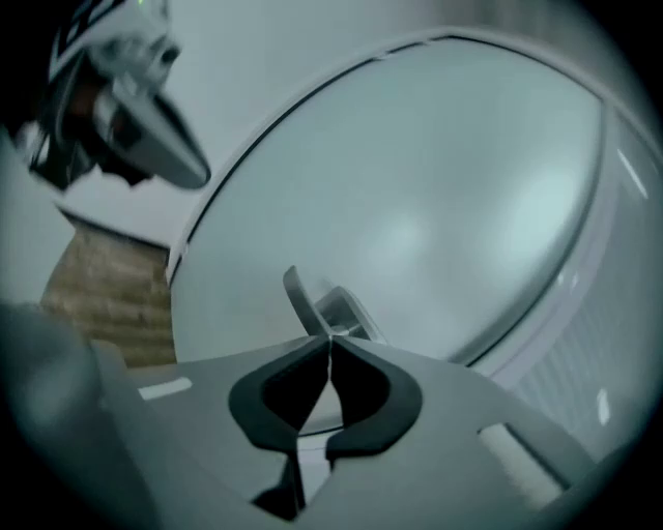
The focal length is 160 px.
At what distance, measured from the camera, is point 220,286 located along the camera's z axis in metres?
0.38

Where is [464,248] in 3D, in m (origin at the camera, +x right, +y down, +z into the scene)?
(0.158, -0.016, 0.154)

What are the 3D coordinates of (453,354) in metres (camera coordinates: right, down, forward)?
(0.137, 0.104, 0.135)

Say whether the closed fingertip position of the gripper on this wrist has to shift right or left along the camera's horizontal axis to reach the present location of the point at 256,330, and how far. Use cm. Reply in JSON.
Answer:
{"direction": "left", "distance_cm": 14.1}

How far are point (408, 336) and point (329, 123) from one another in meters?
0.48

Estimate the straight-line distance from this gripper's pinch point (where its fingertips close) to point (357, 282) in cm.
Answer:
11.2

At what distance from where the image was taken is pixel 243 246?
0.35m

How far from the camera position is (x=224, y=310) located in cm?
34.4

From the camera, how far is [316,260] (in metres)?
0.24

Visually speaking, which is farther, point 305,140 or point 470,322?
point 305,140

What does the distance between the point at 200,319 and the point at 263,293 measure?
35.0cm

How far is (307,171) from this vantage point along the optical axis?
12.21 inches

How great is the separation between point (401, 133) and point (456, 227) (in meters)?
0.21

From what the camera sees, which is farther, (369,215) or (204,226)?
(204,226)

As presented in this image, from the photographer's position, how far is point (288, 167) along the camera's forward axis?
0.35 metres

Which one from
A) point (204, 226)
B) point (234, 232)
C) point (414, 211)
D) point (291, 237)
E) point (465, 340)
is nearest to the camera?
point (465, 340)

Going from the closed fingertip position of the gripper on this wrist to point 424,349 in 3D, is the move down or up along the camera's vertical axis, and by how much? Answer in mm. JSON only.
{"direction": "down", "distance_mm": 47}

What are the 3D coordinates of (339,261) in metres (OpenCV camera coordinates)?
(0.010, -0.002, 0.226)

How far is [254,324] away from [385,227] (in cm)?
29.5

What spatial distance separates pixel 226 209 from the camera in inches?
18.58

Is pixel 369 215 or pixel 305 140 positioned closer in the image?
pixel 369 215

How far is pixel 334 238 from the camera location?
23.9 cm

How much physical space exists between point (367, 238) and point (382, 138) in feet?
0.69

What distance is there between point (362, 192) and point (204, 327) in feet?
1.85

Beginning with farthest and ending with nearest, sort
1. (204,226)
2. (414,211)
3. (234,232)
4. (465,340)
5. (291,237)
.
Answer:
(204,226), (234,232), (291,237), (414,211), (465,340)

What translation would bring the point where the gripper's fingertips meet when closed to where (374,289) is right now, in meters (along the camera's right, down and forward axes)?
(0.061, -0.019, 0.089)

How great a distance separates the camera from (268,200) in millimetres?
350
